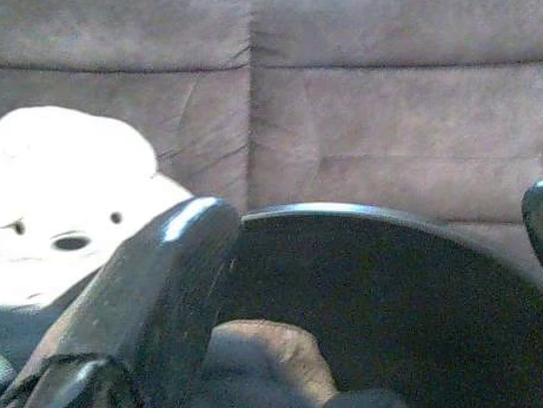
1. Which one is more in the foreground, the spot at x=95, y=182 or the spot at x=100, y=17?
The spot at x=95, y=182 is in front.
2. Going by depth from the camera, is the spot at x=504, y=160 the nearer one relative to the spot at x=132, y=183? Answer yes or no.
no
3. Need depth of the spot at x=514, y=107 from the camera. A rough figure will do.
Roughly 845 mm from the viewpoint.
4. Compute the depth of the spot at x=83, y=162 in camera coordinates. A rough figure will do.
That's 689 mm.
5. I'd like the distance from the camera to the spot at x=444, y=21. A rough figure will do.
Roughly 864 mm from the viewpoint.
6. Between the spot at x=95, y=182 and the spot at x=504, y=160, what's the distance? A rough figure will do.
My estimate is 683 mm.
